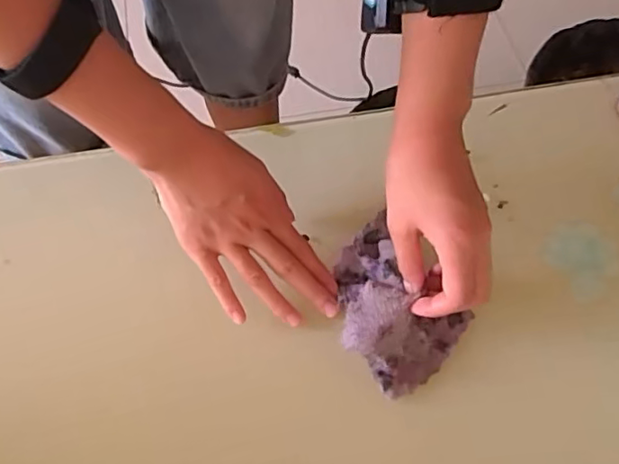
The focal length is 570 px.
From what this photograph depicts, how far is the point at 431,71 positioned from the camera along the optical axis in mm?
336

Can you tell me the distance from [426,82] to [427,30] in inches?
1.22

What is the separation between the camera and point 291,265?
1.387 feet

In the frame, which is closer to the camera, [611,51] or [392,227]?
[392,227]

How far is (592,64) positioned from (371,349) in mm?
718

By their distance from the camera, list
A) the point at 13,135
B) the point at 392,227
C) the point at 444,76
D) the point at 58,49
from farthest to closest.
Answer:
the point at 13,135 > the point at 392,227 > the point at 444,76 > the point at 58,49

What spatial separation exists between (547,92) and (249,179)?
0.39 meters

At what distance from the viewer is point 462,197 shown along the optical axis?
0.36 meters

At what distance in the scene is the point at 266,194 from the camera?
0.43 m

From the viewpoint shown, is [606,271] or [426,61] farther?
[606,271]

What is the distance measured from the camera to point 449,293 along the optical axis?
37.1cm

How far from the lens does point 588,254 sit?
1.531 ft

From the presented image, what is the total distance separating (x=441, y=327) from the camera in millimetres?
431

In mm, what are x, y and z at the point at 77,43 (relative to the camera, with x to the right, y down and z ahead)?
(-125, -101, 309)

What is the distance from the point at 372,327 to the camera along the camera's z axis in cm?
39.5

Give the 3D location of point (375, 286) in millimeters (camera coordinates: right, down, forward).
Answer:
(47, 39, 411)

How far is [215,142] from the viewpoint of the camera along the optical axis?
400 mm

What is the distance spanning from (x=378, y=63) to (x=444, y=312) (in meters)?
0.44

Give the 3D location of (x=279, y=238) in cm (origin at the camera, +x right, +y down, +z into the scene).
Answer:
(-2.2, 0.5, 42.4)

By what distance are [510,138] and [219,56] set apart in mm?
347

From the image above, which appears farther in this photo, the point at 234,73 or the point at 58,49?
the point at 234,73

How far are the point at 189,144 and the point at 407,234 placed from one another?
15.6 centimetres

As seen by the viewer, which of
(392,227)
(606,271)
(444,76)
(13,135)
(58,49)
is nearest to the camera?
(58,49)
